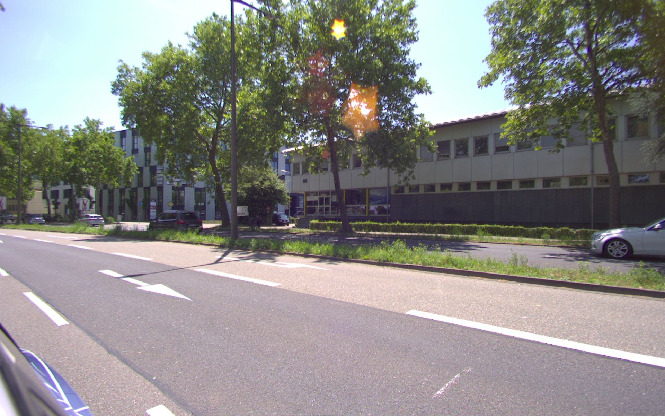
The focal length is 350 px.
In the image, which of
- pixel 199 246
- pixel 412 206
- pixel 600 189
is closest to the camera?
pixel 199 246

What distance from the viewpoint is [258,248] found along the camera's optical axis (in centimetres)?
1343

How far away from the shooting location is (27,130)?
144 feet

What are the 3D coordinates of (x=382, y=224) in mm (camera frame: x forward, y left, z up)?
(32984, -5262, -1586)

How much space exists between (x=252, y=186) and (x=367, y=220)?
1719 centimetres

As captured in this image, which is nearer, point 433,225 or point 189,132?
point 433,225

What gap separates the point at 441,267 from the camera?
8.45m

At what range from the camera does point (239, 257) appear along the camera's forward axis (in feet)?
38.7

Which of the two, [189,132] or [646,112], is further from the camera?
[189,132]

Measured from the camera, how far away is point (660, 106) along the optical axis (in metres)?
16.2

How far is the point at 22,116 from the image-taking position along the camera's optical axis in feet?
143

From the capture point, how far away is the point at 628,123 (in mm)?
20862

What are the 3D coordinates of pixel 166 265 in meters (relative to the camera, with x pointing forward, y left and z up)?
(9.80, 4.56, -1.62)

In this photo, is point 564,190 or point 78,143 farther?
point 78,143

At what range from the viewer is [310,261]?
10.6 m

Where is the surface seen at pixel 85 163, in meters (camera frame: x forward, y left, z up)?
(52.08, 36.54, 6.42)

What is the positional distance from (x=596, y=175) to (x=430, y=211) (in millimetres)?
11450

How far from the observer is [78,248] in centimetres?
1570

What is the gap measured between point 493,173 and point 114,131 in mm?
61593

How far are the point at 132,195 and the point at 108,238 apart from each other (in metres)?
52.2

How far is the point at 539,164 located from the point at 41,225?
4794 cm

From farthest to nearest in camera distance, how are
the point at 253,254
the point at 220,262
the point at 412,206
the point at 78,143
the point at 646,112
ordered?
the point at 78,143 → the point at 412,206 → the point at 646,112 → the point at 253,254 → the point at 220,262

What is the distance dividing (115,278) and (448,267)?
7.91m
